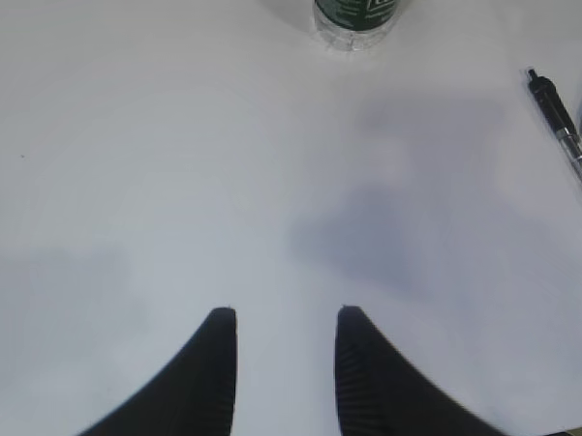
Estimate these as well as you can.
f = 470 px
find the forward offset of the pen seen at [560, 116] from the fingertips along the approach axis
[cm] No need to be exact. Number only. 25
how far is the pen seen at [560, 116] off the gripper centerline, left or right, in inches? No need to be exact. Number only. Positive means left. -8
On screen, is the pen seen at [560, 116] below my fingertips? no
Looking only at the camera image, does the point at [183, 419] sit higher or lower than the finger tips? lower
